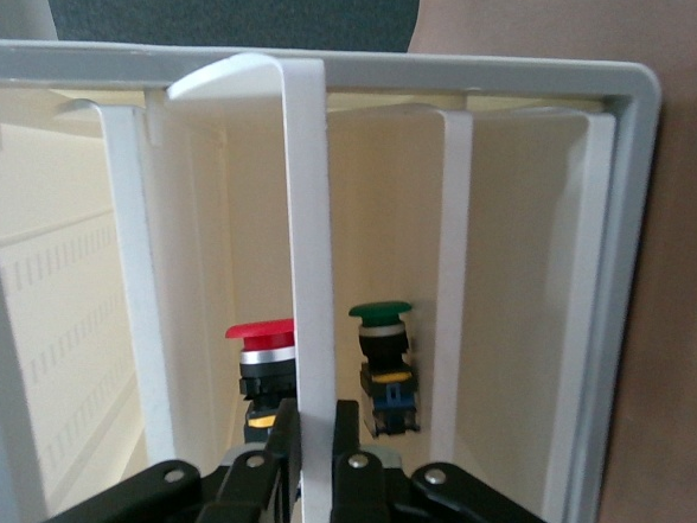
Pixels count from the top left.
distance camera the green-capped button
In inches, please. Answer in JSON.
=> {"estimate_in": 10.7}
